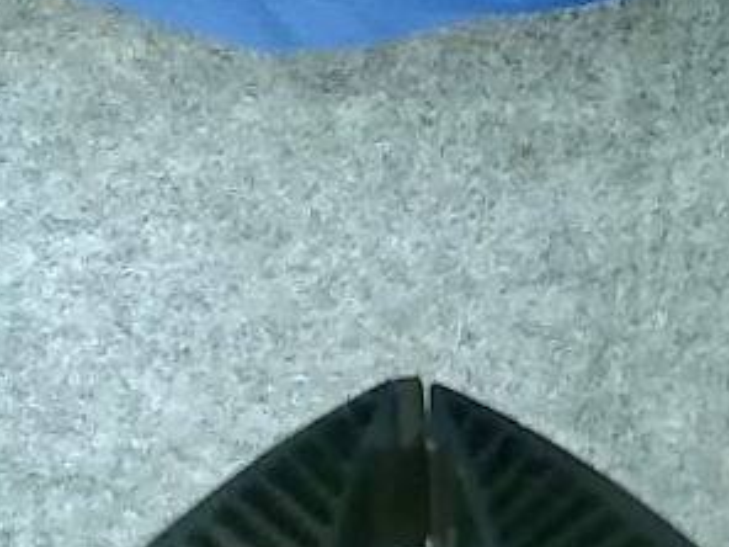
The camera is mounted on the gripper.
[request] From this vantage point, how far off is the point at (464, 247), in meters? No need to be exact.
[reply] About 0.24 meters.
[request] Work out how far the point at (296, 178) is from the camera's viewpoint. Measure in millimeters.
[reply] About 240 millimeters.
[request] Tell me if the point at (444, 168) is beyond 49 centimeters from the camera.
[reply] Nope.
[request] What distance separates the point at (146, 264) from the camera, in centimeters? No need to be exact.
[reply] About 25 centimeters.
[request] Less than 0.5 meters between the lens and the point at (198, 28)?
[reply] Yep.
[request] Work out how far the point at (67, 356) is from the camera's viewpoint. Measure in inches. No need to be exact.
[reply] About 10 inches.
